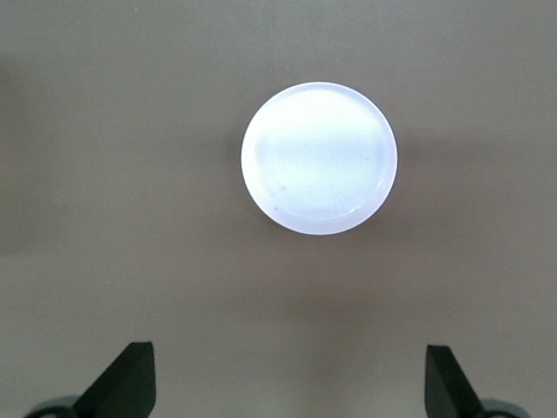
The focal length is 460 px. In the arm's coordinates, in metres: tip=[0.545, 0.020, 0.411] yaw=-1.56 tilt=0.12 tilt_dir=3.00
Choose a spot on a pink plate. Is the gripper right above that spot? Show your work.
Pink plate: at (318, 159)
Going straight down, the gripper lands at: (318, 158)
Error right in the image ~ 0.000 m
Error up in the image ~ -0.001 m
Image right, in the arm's axes = (cos(yaw), sin(yaw)) = (cos(-1.56), sin(-1.56)) = (0.011, -1.000)
Image up, in the arm's axes = (-sin(yaw), cos(yaw)) = (1.000, 0.011)
Move = error right * image right + error up * image up = 0.000 * (0.011, -1.000) + (-0.001) * (1.000, 0.011) = (-0.001, 0.000) m
Target = tip + move = (0.545, 0.020) + (-0.001, 0.000) = (0.544, 0.020) m
Length of the move = sqrt((-0.001)**2 + 0.000**2) = 0.001 m
Lined up (within 0.02 m)? 0.001 < 0.02, so yes
